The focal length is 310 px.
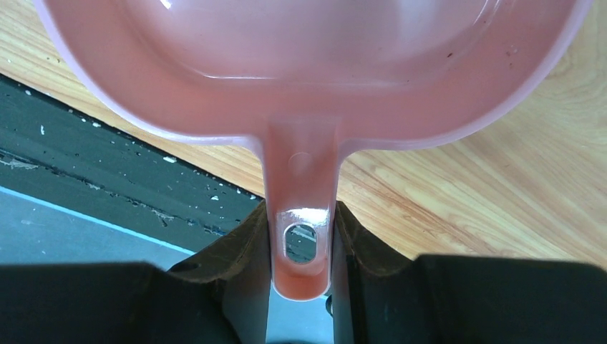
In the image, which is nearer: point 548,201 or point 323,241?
point 323,241

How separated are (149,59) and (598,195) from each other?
24.7 centimetres

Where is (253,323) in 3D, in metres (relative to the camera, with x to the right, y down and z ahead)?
(-0.012, 0.040, 0.079)

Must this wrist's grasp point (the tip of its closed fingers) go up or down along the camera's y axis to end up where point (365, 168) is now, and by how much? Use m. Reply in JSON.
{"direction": "up", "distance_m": 0.019}

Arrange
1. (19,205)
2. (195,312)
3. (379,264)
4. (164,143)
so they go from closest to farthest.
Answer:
(195,312) < (379,264) < (164,143) < (19,205)

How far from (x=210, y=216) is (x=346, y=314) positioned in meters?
0.18

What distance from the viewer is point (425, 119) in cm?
10.3

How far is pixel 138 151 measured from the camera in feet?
0.60

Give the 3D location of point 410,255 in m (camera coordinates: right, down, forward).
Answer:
(0.096, 0.074, 0.267)

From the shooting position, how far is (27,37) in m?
0.13

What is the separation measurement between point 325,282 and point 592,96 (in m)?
0.14

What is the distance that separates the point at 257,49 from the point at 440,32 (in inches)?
2.59

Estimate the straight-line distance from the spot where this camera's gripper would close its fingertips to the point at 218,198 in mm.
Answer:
85

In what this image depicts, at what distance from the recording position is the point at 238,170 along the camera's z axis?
0.19 m

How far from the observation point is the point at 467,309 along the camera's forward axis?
3.1 cm

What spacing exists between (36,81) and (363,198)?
19.1 cm

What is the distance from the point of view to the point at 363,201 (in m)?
0.21

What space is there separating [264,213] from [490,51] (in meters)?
0.10

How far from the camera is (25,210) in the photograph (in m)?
0.25

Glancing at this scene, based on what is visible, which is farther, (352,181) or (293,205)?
(352,181)

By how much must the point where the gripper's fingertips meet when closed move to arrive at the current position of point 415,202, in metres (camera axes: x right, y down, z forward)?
(0.082, 0.003, 0.054)

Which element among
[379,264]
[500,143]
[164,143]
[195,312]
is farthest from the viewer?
[164,143]

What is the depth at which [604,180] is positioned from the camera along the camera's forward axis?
17.0 centimetres

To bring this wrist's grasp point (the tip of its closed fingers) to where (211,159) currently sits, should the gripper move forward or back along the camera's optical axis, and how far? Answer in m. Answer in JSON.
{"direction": "forward", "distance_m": 0.036}

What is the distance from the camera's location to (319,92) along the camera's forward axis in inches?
4.58

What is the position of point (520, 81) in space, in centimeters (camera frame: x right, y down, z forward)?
(6.3, -2.5, 8.7)

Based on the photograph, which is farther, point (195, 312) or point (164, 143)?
point (164, 143)
